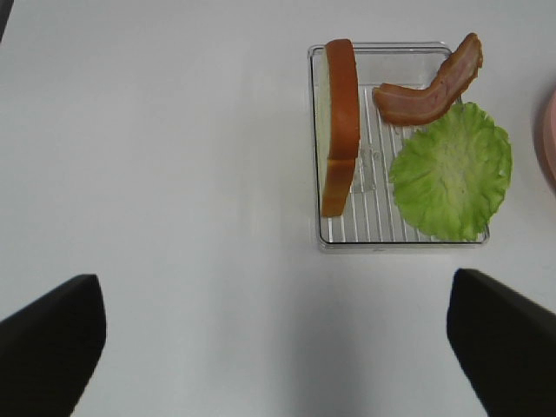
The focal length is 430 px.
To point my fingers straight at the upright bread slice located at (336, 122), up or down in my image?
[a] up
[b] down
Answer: a
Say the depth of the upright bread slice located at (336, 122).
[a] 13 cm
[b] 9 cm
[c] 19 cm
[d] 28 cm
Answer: d
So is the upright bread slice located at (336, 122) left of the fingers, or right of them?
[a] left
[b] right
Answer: b
